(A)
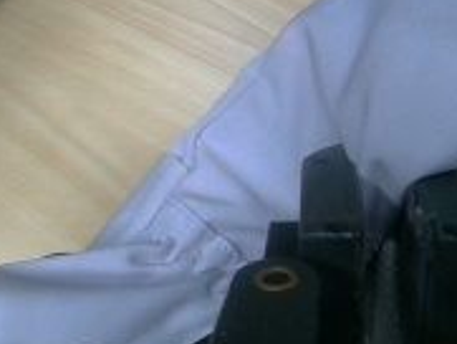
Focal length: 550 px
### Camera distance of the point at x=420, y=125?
9.0 cm.

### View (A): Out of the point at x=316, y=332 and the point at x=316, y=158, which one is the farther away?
The point at x=316, y=158.

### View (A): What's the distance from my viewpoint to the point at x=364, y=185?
10.0 cm.

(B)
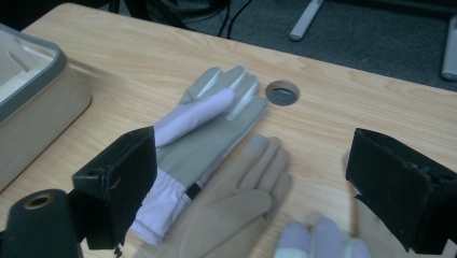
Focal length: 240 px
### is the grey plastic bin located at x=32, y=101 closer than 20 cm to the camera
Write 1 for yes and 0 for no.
0

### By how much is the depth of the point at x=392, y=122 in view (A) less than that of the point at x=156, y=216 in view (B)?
13.5 cm.

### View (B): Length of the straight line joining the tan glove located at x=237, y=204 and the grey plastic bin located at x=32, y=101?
26.5 cm.

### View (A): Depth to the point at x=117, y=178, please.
20.2 cm.

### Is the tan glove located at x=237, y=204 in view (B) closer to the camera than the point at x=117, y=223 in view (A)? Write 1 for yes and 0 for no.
0

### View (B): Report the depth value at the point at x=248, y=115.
29.6 cm.

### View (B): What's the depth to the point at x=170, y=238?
24.0 cm.

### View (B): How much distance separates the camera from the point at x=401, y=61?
117.1 cm.

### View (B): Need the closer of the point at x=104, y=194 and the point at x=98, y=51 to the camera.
The point at x=104, y=194.

